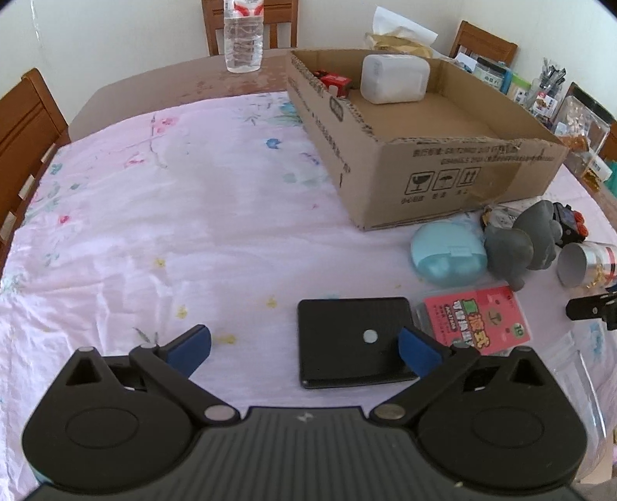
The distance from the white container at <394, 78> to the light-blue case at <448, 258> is 24.2 cm.
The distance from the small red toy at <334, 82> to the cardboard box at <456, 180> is 18.6 cm.
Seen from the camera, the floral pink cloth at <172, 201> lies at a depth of 21.1 cm.
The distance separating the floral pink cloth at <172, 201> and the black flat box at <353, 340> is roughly 17.1 cm.
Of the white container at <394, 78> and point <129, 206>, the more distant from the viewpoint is the white container at <394, 78>.
